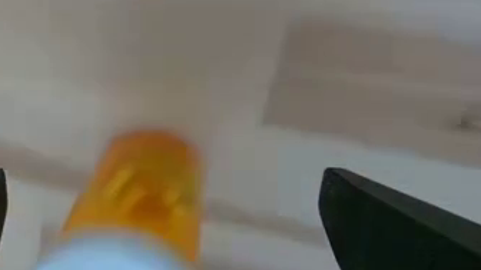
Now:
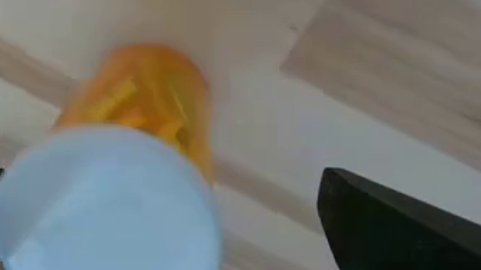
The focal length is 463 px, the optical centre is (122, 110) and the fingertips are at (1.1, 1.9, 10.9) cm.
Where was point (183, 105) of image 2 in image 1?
[175, 174]
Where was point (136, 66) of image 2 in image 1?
[132, 153]
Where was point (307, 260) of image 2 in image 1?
out of view
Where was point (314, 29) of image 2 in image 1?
[278, 86]
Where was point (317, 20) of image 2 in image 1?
[276, 79]
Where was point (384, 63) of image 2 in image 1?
[347, 98]
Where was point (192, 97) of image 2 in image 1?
[181, 167]
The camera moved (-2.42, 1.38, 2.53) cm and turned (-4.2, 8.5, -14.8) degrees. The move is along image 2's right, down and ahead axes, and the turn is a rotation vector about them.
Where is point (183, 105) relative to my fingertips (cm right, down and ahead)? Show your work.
In image 1: (175, 174)
Lens distortion: small
Corrected for the turn = (175, 174) rotated by (4.2, -8.5, 14.8) degrees = (93, 142)
Disparity in x = 93 - 183 = -90 px
Pixels from centre = 93 - 122 = -29 px
Depth = (focal length * move right - pixels from centre * move ahead) / disparity = (463 * (-2.42) - (-29) * 2.53) / (-90) = (-1120.46 - (-73.37)) / (-90) = -1047.09 / (-90) = 11.6 cm
Right of the camera = (x - centre x) * depth / focal length = (183 - 122) * 11.6 / 463 = 1.5 cm
Down from the camera = (y - centre y) * depth / focal length = (105 - 110) * 11.6 / 463 = -0.1 cm
Offset = (right, down, depth) - fingertips = (1.5, -0.1, 11.6) - (1.1, 1.9, 10.9) = (0.4, -2.0, 0.7) cm
Would closing now pinch that exact spot? maybe
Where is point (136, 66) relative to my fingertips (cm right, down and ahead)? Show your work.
In image 1: (132, 153)
Lens distortion: small
Corrected for the turn = (132, 153) rotated by (4.2, -8.5, 14.8) degrees = (57, 112)
Disparity in x = 57 - 136 = -79 px
Pixels from centre = 57 - 122 = -65 px
Depth = (focal length * move right - pixels from centre * move ahead) / disparity = (463 * (-2.42) - (-65) * 2.53) / (-79) = (-1120.46 - (-164.45)) / (-79) = -956.01 / (-79) = 12.1 cm
Right of the camera = (x - centre x) * depth / focal length = (136 - 122) * 12.1 / 463 = 0.4 cm
Down from the camera = (y - centre y) * depth / focal length = (66 - 110) * 12.1 / 463 = -1.1 cm
Offset = (right, down, depth) - fingertips = (0.4, -1.1, 12.1) - (1.1, 1.9, 10.9) = (-0.7, -3.0, 1.2) cm
Would closing now pinch that exact spot? no
